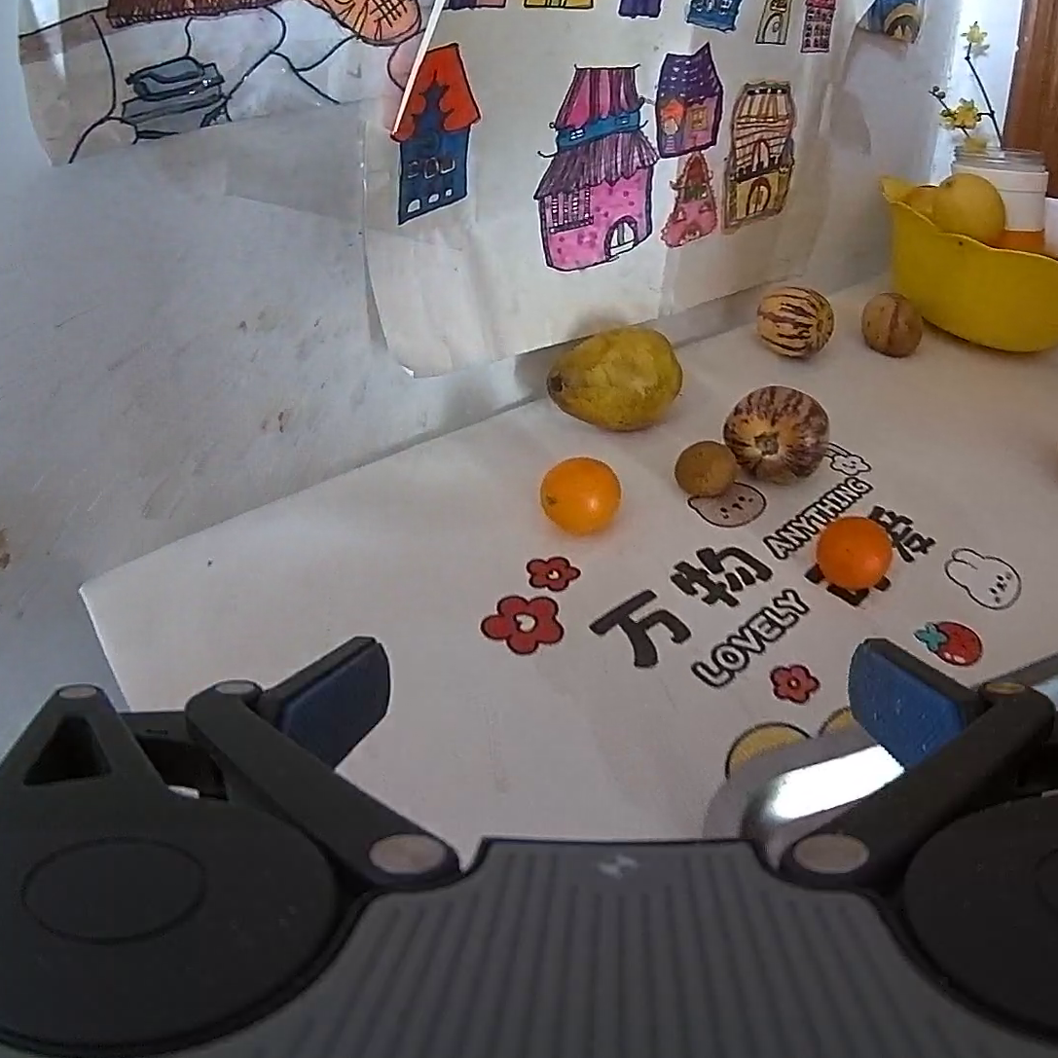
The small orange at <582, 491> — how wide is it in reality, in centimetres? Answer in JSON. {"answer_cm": 3.5}
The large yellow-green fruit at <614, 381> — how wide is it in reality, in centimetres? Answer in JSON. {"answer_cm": 7.0}
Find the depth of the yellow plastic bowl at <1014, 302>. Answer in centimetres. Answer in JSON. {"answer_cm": 48.0}
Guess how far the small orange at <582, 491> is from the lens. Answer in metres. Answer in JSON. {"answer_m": 0.310}
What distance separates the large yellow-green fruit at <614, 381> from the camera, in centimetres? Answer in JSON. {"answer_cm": 36.5}
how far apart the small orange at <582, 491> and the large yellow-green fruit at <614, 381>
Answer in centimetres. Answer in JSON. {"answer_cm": 7.8}
